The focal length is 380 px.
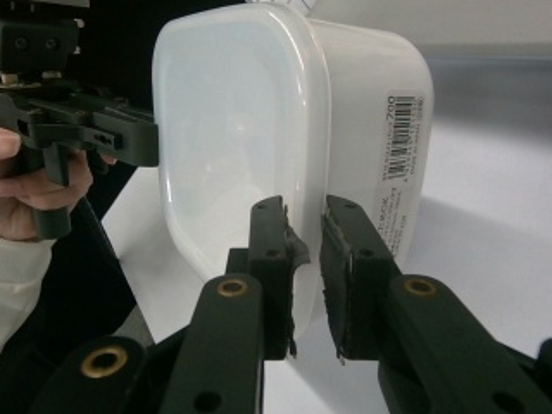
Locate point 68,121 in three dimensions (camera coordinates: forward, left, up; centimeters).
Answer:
(21.3, 11.9, 4.9)

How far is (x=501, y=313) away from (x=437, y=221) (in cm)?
5.4

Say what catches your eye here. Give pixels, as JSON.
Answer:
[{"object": "container", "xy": [252, 112]}]

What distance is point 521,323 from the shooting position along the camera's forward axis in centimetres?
15.3

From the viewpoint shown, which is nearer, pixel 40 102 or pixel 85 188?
pixel 40 102

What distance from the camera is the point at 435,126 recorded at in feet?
0.74

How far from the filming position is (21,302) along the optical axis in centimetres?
30.8

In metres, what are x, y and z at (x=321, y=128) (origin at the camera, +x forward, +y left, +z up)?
(0.090, -0.011, 0.019)

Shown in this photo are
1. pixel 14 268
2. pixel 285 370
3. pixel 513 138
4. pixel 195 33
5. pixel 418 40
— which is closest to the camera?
pixel 195 33

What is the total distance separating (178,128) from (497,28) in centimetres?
18.4

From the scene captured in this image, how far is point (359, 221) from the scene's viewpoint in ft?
0.28

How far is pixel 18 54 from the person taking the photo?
219 millimetres

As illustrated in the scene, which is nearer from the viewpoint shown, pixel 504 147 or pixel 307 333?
pixel 504 147

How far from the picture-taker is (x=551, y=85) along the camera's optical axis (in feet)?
0.62

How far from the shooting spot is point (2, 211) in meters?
0.27

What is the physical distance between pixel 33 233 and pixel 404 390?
0.994 ft

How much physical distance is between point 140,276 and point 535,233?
1.102 feet

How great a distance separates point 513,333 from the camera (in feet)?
0.50
